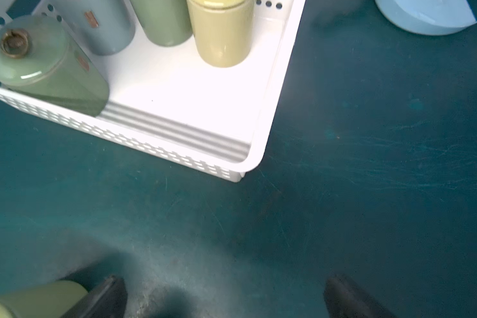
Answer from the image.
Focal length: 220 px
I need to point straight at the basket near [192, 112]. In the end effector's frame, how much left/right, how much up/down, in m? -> left: 0.040 m / up: 0.024 m
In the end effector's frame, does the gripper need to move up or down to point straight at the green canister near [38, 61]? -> up
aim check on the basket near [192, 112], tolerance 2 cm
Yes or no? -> no
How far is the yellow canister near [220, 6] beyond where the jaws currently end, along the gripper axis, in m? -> 0.207 m
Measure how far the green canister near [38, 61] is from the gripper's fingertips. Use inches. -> 10.0 in
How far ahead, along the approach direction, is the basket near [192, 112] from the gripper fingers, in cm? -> 22.6 cm
